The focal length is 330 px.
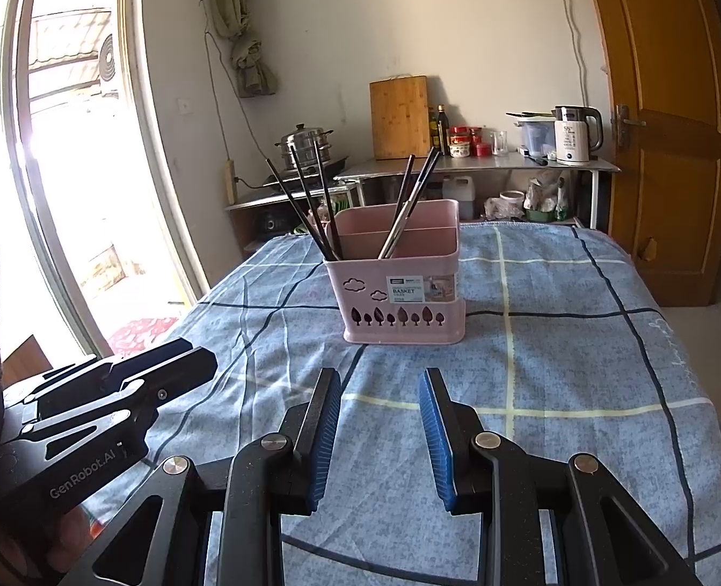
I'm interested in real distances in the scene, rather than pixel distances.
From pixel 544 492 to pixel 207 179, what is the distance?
1745 millimetres

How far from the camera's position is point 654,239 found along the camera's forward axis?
1.071m

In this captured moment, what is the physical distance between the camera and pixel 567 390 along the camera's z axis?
257 millimetres

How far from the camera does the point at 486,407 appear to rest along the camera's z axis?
0.274 meters

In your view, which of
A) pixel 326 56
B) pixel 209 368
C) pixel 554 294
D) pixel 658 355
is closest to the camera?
pixel 209 368

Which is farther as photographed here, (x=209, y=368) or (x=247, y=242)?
(x=247, y=242)

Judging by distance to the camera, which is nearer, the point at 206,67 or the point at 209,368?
the point at 209,368

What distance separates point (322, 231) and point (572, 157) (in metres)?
1.148

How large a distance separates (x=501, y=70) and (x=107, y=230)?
417.2cm

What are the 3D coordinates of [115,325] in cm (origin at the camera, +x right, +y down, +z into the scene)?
(-213.2, 27.1, 228.3)

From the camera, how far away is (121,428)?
0.298 feet

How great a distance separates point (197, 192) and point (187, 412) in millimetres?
1403

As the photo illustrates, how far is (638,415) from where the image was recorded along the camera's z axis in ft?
0.665

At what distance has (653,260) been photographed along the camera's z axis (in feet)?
3.663

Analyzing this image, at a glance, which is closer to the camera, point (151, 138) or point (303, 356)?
point (303, 356)

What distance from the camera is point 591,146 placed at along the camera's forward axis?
3.157 ft

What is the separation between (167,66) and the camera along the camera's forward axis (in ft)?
3.603

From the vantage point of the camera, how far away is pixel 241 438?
11.64 inches

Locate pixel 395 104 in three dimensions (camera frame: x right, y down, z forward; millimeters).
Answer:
(168, -966, 1492)

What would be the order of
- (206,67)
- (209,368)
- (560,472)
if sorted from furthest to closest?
(206,67), (209,368), (560,472)

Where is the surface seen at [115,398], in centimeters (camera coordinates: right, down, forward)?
(-10.4, 4.4, 10.6)

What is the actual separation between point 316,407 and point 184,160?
5.363 ft

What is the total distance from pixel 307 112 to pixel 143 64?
3.274ft
